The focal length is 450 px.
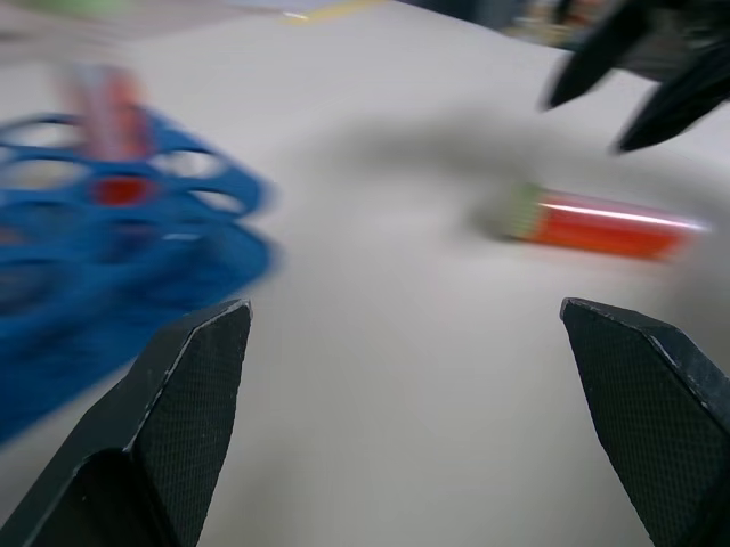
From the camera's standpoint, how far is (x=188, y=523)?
6.6 cm

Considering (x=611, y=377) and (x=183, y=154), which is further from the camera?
(x=183, y=154)

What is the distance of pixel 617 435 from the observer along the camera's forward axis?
80 mm

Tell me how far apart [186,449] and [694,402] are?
0.072 metres

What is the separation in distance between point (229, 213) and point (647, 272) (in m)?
0.231

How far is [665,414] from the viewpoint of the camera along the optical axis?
0.218 ft

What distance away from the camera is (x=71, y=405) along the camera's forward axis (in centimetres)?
16.9

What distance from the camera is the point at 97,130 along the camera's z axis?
0.201 meters

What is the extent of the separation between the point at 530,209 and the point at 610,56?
9.5cm

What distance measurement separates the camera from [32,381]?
158mm

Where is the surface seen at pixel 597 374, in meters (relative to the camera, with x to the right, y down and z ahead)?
(0.045, 0.019, 0.087)

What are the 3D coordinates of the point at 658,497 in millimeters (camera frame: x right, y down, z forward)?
(45, 34, 68)

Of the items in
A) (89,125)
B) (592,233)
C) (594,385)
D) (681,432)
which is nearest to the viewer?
(681,432)

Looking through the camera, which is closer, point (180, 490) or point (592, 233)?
point (180, 490)

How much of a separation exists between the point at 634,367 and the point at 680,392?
0.036 ft

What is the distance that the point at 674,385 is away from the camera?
0.065 metres

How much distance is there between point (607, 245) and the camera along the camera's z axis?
0.875ft

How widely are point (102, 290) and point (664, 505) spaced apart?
165 mm

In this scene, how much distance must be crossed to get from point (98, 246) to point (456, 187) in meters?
0.213

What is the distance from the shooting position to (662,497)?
68 mm

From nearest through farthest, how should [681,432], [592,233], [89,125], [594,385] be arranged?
[681,432], [594,385], [89,125], [592,233]

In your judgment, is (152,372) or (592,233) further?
(592,233)

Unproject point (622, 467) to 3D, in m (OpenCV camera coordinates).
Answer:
(0.045, 0.034, 0.079)
